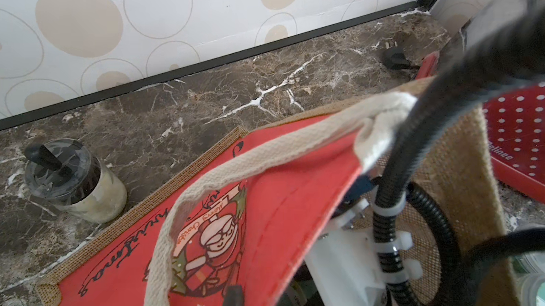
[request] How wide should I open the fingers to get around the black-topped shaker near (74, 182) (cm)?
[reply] 6.3cm.
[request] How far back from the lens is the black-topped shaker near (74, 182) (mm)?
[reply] 243mm.
